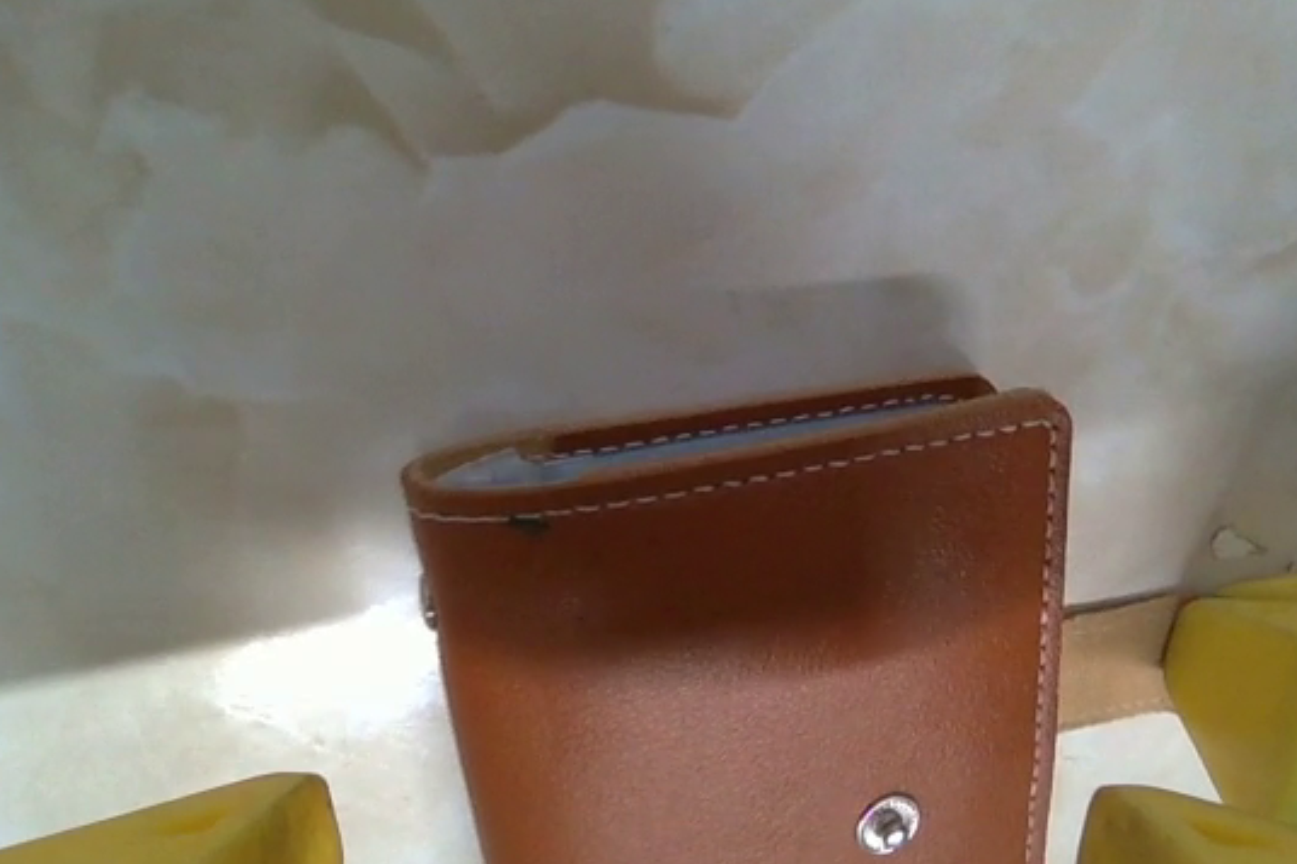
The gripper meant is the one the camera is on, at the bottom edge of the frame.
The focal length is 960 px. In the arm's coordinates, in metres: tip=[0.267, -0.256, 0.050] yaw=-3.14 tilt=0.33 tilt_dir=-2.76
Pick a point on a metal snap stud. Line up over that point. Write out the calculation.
Metal snap stud: pixel (889, 824)
Where the gripper would land: (669, 741)
Offset right in the image ≈ 0.029 m
Offset up in the image ≈ -0.017 m
Image right, in the arm's axes = (cos(yaw), sin(yaw)) = (cos(-3.14), sin(-3.14)) = (-1.000, -0.002)
Image up, in the arm's axes = (-sin(yaw), cos(yaw)) = (0.002, -1.000)
Move = offset right * image right + offset up * image up = 0.029 * (-1.000, -0.002) + (-0.017) * (0.002, -1.000) = (-0.029, 0.017) m
Goal = tip + move = (0.267, -0.256) + (-0.029, 0.017) = (0.238, -0.239) m
Distance to move = sqrt((-0.029)^2 + 0.017^2) = 0.034 m
Already lined up (within 0.02 m)? 0.034 >= 0.02, so no
